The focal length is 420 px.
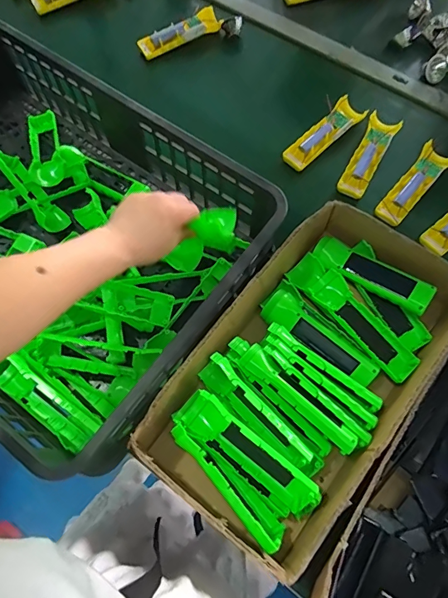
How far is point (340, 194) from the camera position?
0.678m

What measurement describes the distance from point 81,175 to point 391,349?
53.0cm

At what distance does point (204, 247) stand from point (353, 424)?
31.1cm

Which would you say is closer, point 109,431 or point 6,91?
point 109,431

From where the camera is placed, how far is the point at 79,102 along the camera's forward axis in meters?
0.647

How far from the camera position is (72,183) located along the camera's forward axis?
654 mm

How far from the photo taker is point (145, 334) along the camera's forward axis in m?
0.580

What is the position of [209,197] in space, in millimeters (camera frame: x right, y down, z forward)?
(-22, -155, 637)

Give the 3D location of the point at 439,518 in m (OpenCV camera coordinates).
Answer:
(0.244, 0.247, 0.473)

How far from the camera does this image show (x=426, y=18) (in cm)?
83.6

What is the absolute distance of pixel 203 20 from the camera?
81.6cm

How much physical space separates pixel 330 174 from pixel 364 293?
23.0 cm

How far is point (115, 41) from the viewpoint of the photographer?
96.5 cm

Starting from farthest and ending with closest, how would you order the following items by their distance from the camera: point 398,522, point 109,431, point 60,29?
point 60,29
point 398,522
point 109,431

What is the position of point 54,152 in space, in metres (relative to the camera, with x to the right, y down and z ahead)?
(-0.266, -0.231, 0.660)

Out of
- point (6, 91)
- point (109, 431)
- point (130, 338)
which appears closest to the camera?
point (109, 431)

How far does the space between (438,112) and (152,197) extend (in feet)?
2.010

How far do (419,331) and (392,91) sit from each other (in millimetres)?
493

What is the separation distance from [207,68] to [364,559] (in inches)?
33.78

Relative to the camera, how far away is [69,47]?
3.082 ft

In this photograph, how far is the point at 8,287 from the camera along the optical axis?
332 millimetres

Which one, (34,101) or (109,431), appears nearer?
(109,431)

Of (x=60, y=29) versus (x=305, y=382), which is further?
(x=60, y=29)
